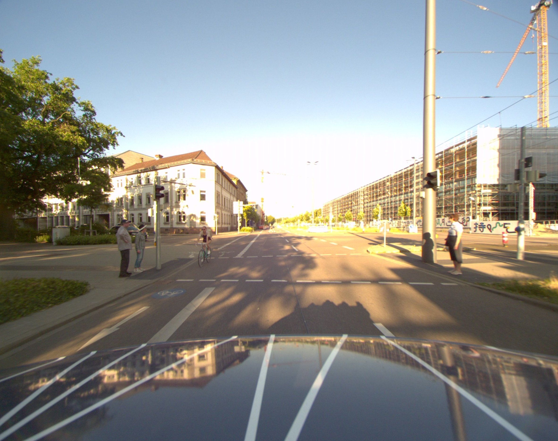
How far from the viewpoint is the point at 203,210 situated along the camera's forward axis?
36.4 meters

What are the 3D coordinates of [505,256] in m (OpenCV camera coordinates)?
(9.24, 1.50, 9.00)

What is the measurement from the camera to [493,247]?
12767mm

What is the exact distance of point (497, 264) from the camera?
7507mm

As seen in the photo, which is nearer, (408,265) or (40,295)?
(40,295)

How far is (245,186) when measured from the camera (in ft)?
243

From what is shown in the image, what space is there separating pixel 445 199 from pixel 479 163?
1249 cm

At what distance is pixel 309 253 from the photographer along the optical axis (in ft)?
38.5

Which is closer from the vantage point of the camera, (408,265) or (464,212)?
(408,265)

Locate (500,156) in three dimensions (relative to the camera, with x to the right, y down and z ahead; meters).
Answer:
(46.30, -13.43, 46.85)

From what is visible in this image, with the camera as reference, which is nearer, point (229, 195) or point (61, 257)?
point (61, 257)

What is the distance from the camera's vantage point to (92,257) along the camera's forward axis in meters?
10.6

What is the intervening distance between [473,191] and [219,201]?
55874 mm

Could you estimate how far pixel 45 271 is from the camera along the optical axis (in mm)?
7531

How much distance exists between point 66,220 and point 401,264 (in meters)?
74.5

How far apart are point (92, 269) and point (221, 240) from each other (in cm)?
1330

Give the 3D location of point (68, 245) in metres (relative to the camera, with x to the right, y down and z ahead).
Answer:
(-15.90, 1.88, 15.63)

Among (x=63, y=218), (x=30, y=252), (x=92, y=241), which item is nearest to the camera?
(x=30, y=252)

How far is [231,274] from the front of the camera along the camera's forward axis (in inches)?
292

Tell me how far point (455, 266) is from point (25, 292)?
32.7 feet

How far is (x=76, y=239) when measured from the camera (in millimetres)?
16235

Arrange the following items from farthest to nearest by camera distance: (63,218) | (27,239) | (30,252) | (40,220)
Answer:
(40,220) > (63,218) > (27,239) > (30,252)

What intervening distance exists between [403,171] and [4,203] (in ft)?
302
